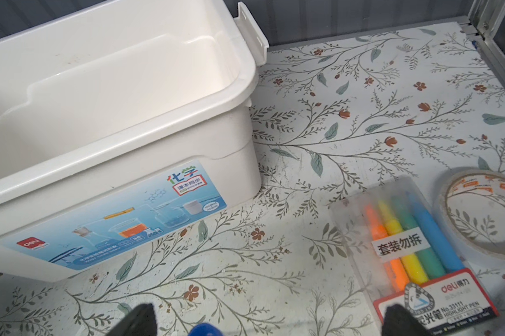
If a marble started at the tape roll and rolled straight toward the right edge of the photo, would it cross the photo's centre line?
No.
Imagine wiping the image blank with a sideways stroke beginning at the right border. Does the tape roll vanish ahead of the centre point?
Yes.
